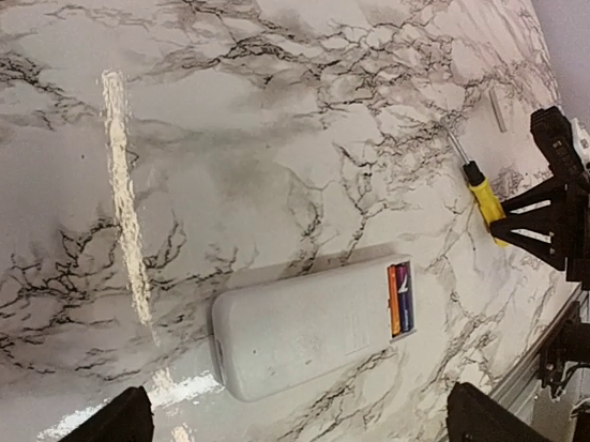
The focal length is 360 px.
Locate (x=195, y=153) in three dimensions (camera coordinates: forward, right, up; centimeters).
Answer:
(16.5, -4.7, 3.2)

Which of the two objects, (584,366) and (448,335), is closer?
(448,335)

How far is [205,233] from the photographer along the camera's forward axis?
0.165m

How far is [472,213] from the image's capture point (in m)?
0.292

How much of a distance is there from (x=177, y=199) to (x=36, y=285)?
74 mm

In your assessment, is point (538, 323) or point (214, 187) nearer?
point (214, 187)

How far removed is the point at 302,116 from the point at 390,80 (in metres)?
0.089

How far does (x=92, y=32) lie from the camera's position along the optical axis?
137 mm

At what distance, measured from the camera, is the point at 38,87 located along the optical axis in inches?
4.90

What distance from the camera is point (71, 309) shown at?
130mm

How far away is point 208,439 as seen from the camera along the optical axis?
0.516 feet

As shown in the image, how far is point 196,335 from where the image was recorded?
0.160 m

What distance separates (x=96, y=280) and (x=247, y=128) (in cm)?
10.4

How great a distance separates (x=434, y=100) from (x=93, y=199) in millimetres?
257

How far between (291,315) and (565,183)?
255 millimetres

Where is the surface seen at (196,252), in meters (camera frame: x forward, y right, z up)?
(0.163, -0.045, -0.014)

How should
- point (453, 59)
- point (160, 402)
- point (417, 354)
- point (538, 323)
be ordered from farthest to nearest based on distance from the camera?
point (538, 323), point (453, 59), point (417, 354), point (160, 402)

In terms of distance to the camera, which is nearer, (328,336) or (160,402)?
(160,402)

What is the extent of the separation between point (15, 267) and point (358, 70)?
0.740 ft

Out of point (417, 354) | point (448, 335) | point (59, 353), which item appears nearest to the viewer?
point (59, 353)

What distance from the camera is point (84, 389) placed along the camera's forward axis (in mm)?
129

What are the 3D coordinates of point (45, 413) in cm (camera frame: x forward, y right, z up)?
(11.8, -11.0, -8.5)

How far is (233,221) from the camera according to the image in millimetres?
174
